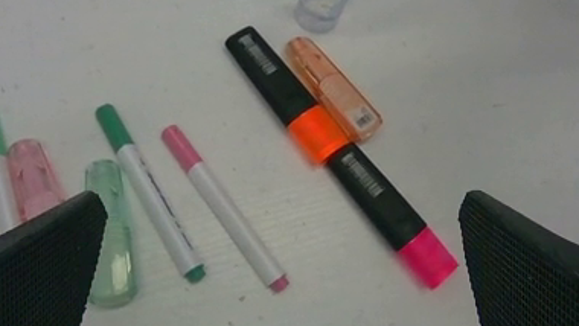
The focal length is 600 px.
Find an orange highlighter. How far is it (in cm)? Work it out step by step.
Position in the image: (332, 86)
Opposite edges: (290, 39), (373, 135)
Span in pixels = √((373 − 290)² + (135 − 39)²) = 127 px
True span ≈ 8.7 cm
Depth = focal length × true span ÷ span in pixels = 600 × 8.7 ÷ 127 = 41.1 cm
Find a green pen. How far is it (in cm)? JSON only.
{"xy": [151, 189], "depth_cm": 35.7}
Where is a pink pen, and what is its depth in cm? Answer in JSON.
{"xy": [223, 206], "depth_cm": 36.4}
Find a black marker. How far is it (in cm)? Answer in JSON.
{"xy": [339, 156], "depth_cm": 38.6}
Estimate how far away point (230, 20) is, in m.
0.416
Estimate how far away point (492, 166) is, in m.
0.418
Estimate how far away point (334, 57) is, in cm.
42.2
